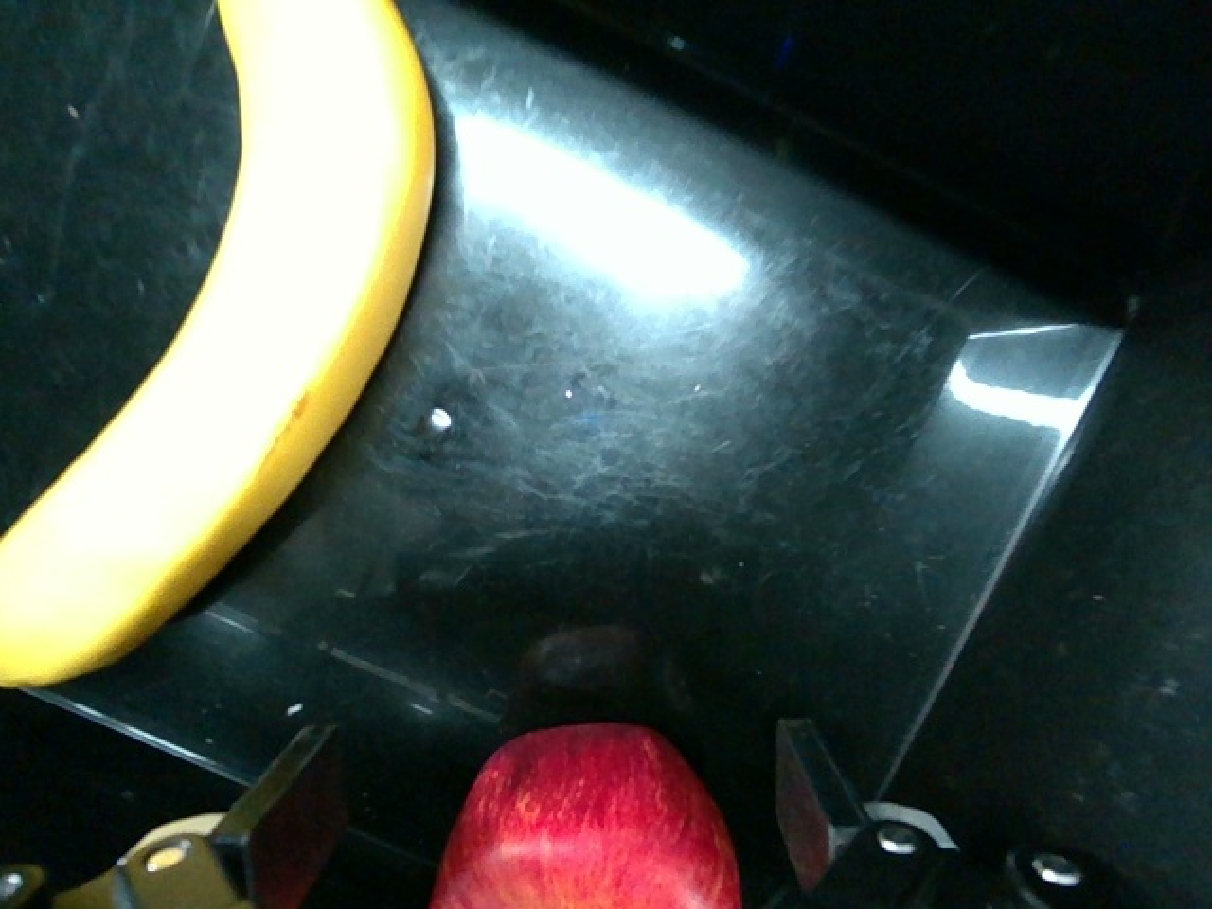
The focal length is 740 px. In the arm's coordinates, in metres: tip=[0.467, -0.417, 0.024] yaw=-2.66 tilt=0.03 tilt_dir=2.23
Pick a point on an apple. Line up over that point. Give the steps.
Apple: pixel (588, 824)
Spot straight below the gripper: (566, 737)
Gap right in the image ≈ 0.006 m
Gap up in the image ≈ -0.009 m
Image right, in the arm's axes = (cos(yaw), sin(yaw)) = (cos(-2.66), sin(-2.66)) = (-0.886, -0.463)
Image up, in the arm's axes = (-sin(yaw), cos(yaw)) = (0.463, -0.886)
Move = gap right × image right + gap up × image up = 0.006 × (-0.886, -0.463) + (-0.009) × (0.463, -0.886) = (-0.009, 0.005) m
Goal = tip + move = (0.467, -0.417) + (-0.009, 0.005) = (0.458, -0.412) m
Distance to move = √((-0.009)² + 0.005²) = 0.010 m
Lined up before the move (within 0.02 m)? 0.010 < 0.02, so yes
